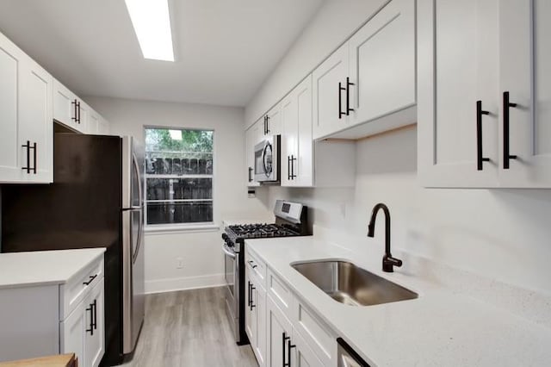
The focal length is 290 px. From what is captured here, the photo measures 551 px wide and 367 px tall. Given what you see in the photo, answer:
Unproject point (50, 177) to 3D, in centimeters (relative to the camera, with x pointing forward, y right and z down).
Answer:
(212, -168, -5)

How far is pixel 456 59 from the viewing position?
0.94m

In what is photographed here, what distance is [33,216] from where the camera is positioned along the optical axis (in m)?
2.18

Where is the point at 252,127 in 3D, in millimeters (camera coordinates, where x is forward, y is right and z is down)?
(3764, -301, -733)

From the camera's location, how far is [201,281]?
402 cm

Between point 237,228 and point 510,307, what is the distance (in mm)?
2322

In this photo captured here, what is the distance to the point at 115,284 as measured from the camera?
2.32 meters

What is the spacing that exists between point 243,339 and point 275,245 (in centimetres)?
99

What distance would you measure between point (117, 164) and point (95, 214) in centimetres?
43

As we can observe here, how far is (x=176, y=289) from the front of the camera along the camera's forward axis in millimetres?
3896

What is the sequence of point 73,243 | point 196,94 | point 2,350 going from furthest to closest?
point 196,94 > point 73,243 > point 2,350

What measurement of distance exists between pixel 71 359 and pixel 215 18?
2066 mm

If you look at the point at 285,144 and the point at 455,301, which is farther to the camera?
the point at 285,144

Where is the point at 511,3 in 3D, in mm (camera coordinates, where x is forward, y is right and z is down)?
(753, 624, -474)

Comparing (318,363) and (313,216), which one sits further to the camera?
(313,216)

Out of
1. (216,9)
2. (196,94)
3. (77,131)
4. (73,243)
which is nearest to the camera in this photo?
(216,9)

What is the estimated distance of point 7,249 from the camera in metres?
2.15

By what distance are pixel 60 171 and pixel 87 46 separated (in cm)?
105

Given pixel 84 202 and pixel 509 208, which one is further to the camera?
pixel 84 202

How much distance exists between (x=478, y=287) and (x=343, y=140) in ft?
3.94

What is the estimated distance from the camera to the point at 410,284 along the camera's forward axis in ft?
4.46

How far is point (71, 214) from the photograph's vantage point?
2244mm

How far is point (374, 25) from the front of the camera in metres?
1.34
